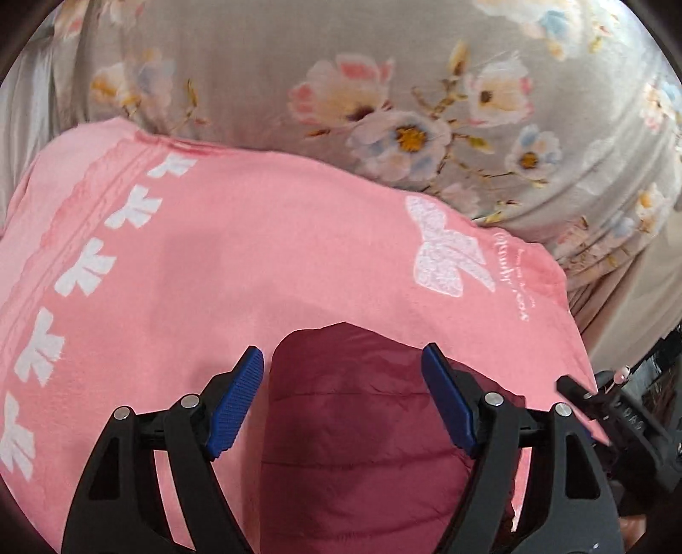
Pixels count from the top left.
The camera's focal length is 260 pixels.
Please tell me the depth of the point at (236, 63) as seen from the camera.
33 cm.
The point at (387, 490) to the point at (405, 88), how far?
57 cm.
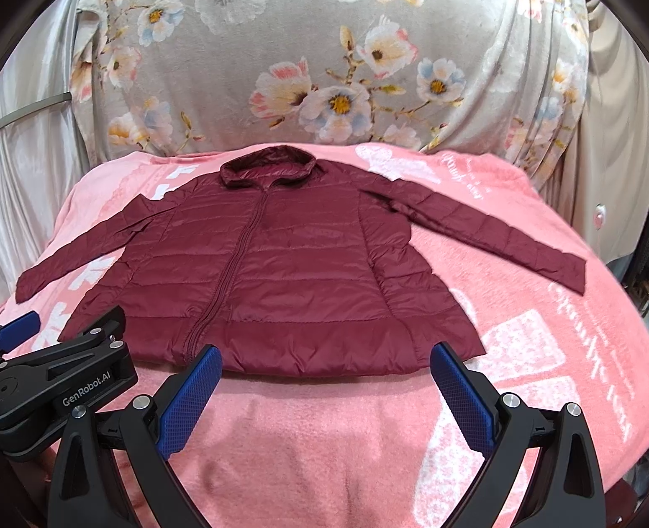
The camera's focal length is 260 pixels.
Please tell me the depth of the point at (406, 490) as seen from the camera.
13 cm.
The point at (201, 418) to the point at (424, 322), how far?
23 cm.
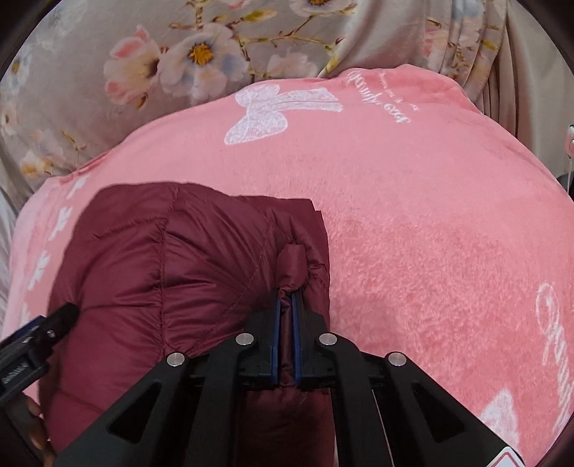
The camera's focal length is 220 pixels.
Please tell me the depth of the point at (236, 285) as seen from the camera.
11 cm.
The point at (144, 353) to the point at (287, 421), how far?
8 cm.
